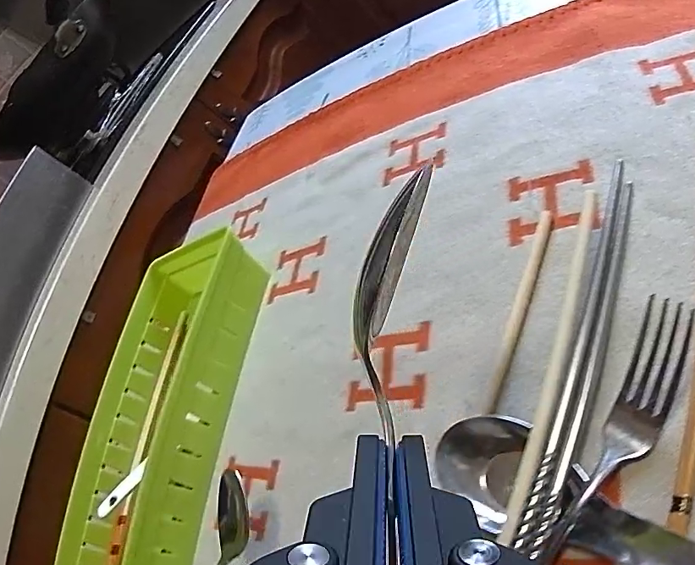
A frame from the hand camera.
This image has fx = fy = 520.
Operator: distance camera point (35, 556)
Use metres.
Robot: ~0.368 m
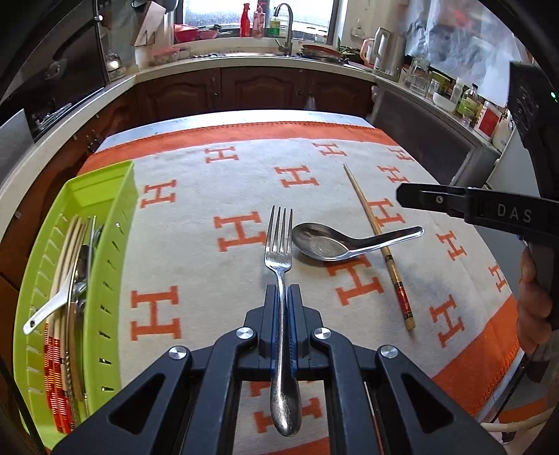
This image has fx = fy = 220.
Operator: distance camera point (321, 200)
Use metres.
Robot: ~0.241 m
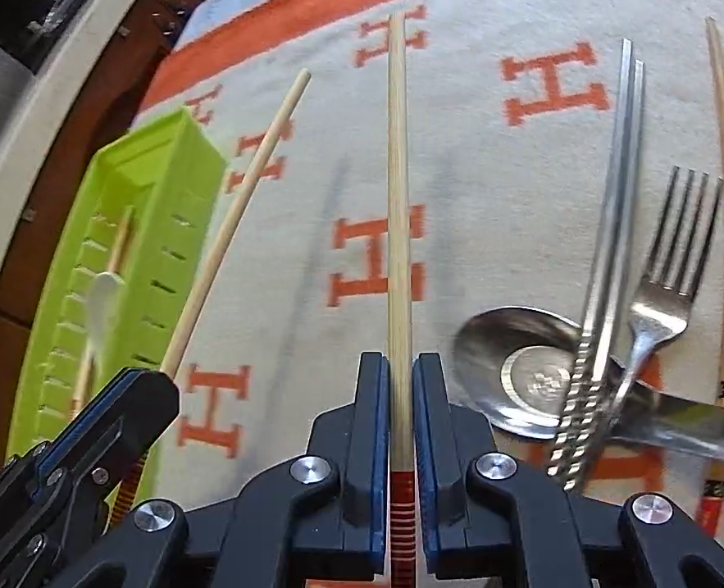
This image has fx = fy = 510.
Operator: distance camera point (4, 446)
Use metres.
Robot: ~0.345 m
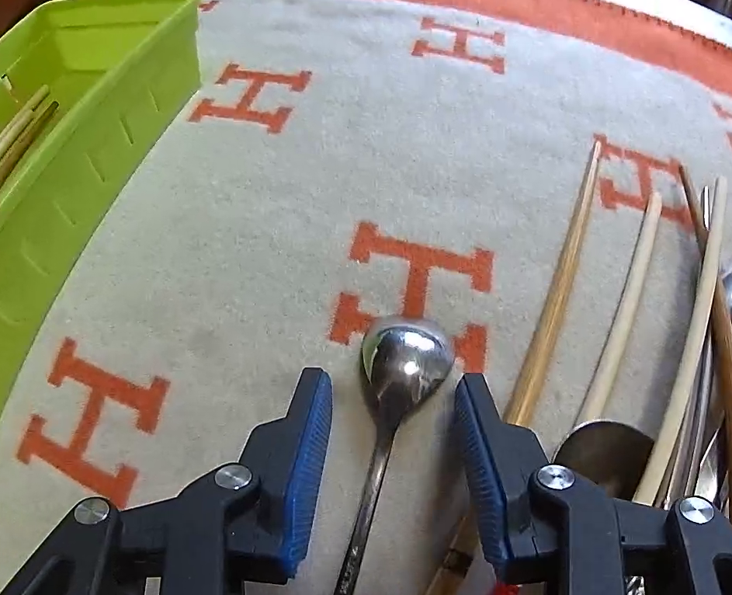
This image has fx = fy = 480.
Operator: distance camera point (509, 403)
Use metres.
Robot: ~0.126 m
